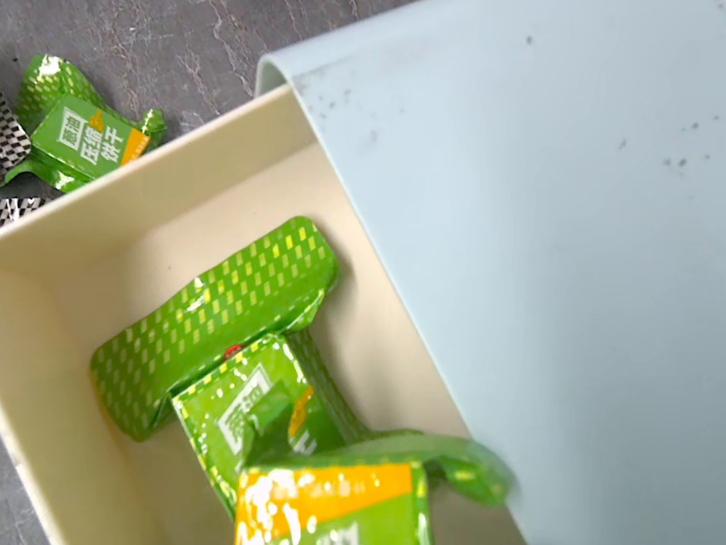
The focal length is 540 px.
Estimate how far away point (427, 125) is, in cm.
11.8
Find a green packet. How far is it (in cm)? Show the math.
Location: (258, 294)
Endpoints: (103, 406), (329, 246)
Span in pixels = √((329 − 103)² + (406 − 246)²) = 277 px
True span ≈ 6.9 cm
Distance = focal length × true span ÷ span in pixels = 540 × 6.9 ÷ 277 = 13.5 cm
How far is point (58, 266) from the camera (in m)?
0.136
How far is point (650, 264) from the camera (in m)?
0.122
